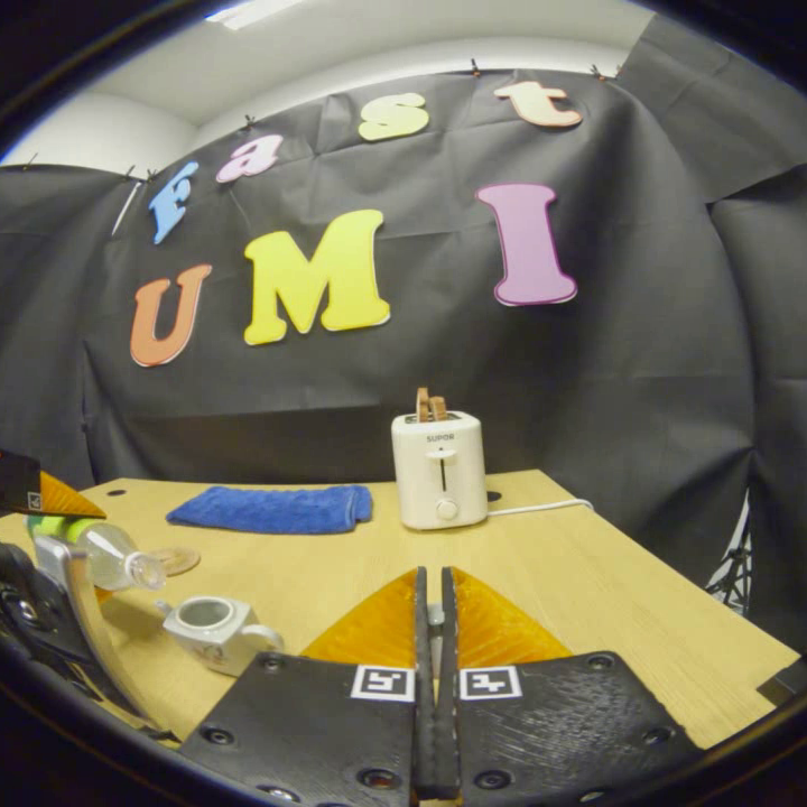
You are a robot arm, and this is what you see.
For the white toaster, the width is 4.7 in.
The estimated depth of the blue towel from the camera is 20.3 in.
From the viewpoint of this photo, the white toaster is 18.3 in away.
